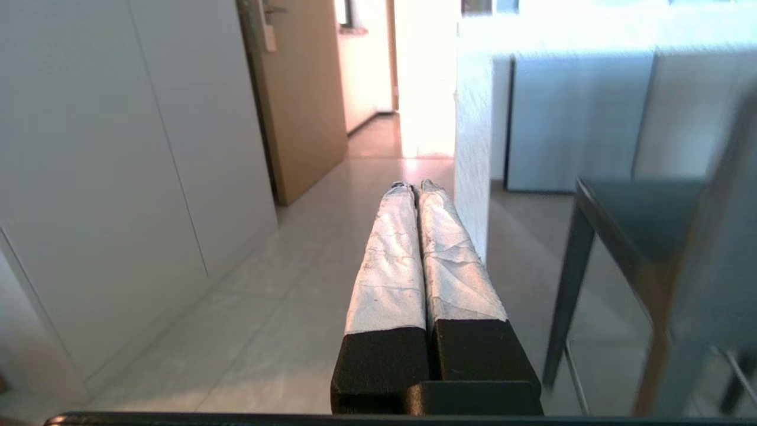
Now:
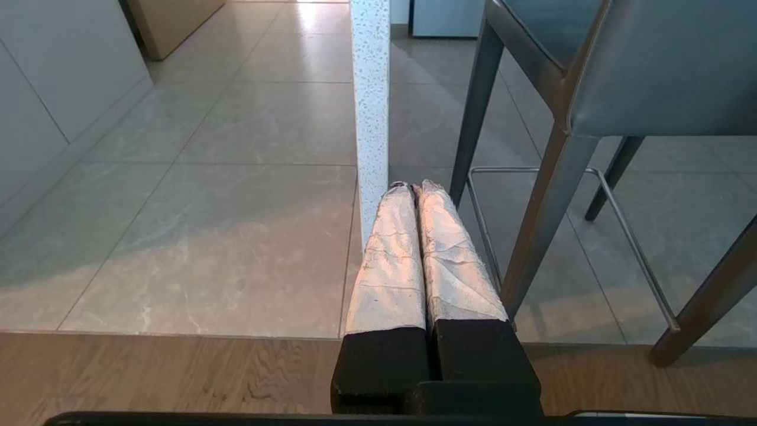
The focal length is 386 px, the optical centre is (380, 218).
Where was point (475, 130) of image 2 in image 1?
[572, 301]
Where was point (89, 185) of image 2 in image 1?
[213, 312]
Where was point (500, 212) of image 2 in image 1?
[606, 387]
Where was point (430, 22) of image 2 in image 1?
[524, 177]
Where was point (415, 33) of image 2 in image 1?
[510, 187]
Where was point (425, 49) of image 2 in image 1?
[520, 202]
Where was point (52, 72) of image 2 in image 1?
[210, 219]
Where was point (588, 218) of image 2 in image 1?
[722, 409]
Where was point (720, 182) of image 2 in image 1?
out of view
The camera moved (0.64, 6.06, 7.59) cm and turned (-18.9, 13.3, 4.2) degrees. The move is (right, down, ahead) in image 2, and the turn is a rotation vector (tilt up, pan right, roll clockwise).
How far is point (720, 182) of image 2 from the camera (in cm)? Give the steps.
Same point in image 1: out of view, so can't triangulate
Depth by eye: about 123.9 cm
